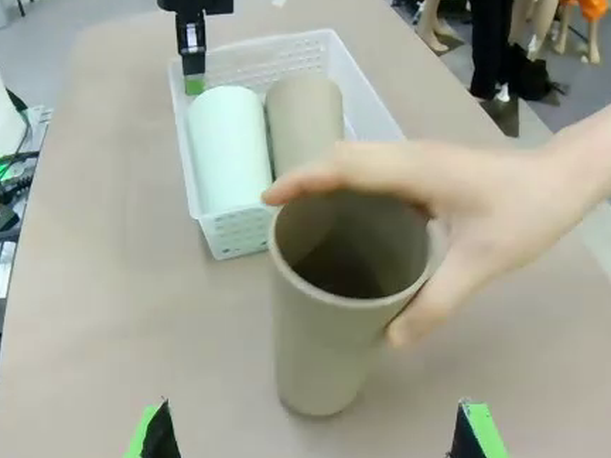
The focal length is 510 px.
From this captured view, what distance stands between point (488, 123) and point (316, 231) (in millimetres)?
415

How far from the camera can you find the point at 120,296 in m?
0.457

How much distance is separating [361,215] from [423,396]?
175 millimetres

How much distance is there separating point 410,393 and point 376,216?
0.558ft

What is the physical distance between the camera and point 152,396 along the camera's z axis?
15.25 inches

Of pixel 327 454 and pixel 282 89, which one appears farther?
pixel 282 89

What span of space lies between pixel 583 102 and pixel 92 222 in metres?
2.362

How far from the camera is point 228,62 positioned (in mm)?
616

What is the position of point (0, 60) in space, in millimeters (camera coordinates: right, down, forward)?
(-1954, -1121, 2792)

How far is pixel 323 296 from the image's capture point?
0.235m

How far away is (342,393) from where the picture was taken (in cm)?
33.1

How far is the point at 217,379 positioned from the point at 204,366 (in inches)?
0.65

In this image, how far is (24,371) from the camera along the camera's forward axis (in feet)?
1.321

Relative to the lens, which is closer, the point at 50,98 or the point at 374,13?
the point at 374,13

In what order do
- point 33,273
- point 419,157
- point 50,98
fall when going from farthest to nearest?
point 50,98 → point 33,273 → point 419,157

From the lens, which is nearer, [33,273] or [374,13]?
[33,273]

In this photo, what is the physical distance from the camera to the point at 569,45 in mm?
2597

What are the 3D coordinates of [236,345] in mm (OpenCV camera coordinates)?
(-58, 97, 419)

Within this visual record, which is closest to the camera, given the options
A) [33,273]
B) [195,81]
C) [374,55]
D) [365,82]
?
[33,273]

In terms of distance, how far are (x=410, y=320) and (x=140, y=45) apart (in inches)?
30.02

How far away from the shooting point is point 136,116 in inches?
26.14

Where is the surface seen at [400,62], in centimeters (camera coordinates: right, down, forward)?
(14.1, -25.0, 73.5)

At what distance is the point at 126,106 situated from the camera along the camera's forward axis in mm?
685
